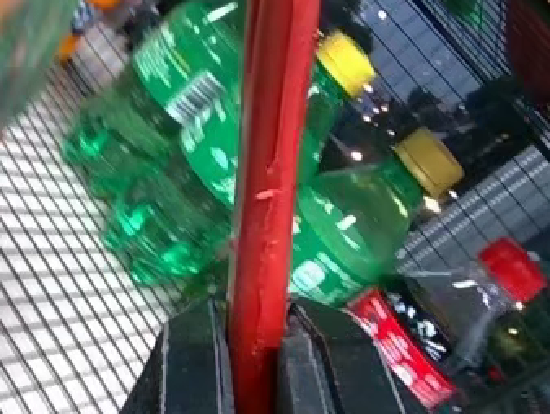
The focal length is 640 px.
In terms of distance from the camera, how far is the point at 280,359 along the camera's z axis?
8.0cm

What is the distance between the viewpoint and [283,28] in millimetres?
78

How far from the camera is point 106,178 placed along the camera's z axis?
360mm

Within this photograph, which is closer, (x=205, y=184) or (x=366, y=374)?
(x=366, y=374)

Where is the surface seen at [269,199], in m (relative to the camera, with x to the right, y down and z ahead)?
(-0.001, -0.001, 0.078)

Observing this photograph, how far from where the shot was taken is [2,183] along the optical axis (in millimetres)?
292

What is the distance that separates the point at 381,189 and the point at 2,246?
0.176m

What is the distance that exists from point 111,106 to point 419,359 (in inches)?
8.09

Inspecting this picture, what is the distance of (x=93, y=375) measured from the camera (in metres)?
0.250

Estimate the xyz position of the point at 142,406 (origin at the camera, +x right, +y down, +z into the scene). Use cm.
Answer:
(-1.5, 2.2, 6.9)

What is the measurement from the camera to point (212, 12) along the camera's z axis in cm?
34.2

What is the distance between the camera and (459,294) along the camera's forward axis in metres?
0.302

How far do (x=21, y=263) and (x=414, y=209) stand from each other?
183mm

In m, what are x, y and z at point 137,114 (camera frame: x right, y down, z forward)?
(-0.074, -0.049, 0.344)

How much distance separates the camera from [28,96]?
0.377 feet

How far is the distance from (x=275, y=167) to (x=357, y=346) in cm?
2.4

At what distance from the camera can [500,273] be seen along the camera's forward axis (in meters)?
0.299

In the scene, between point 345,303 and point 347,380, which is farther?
point 345,303

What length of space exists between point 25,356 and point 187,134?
0.141m

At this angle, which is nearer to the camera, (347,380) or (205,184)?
(347,380)

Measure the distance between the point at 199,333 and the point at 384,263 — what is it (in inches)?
9.49
